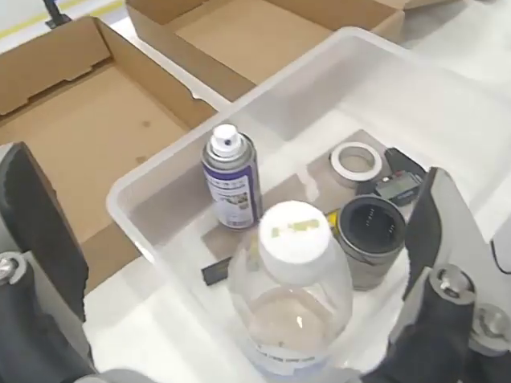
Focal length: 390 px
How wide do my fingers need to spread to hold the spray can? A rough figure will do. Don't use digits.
Four centimetres
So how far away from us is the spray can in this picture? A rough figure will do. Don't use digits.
Thirty centimetres
